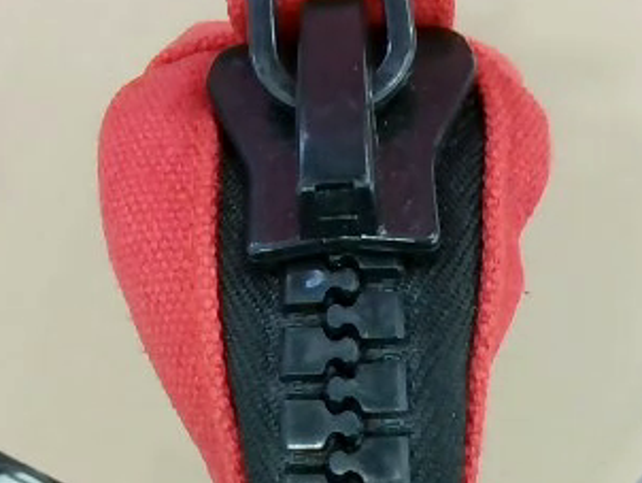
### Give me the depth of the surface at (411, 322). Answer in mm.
74

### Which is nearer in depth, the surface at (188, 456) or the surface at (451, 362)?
surface at (451, 362)

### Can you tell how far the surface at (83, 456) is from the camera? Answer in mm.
442

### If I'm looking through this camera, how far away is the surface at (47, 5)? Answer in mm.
376

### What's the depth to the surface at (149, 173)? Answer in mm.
89

